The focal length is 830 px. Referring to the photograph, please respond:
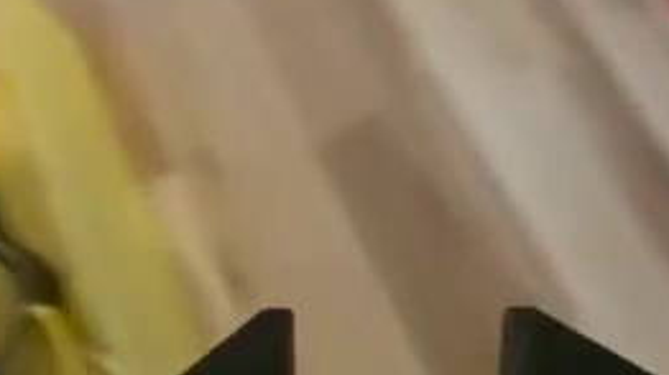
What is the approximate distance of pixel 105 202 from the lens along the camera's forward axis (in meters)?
0.269

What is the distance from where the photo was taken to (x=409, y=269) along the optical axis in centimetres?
23.3

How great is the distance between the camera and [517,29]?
24.2cm

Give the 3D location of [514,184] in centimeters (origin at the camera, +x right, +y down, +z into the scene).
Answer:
(5.0, -0.1, 23.0)

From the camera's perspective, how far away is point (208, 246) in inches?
10.05

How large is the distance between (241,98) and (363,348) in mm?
89

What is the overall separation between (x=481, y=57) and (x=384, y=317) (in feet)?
0.265

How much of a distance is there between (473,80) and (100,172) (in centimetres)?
12.4

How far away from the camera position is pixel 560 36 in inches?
9.33

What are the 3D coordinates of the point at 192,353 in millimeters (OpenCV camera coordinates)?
(-42, 49, 245)

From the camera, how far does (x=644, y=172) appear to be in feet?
0.719

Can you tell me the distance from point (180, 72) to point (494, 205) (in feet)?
0.373

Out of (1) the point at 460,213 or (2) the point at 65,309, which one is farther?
(2) the point at 65,309

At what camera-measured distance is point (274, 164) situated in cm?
25.5

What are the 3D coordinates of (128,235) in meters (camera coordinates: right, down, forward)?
(-0.065, 0.016, 0.263)

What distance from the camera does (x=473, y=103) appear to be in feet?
0.787

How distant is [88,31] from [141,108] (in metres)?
0.039

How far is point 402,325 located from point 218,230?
0.066 m

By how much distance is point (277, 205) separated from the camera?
25.1 centimetres
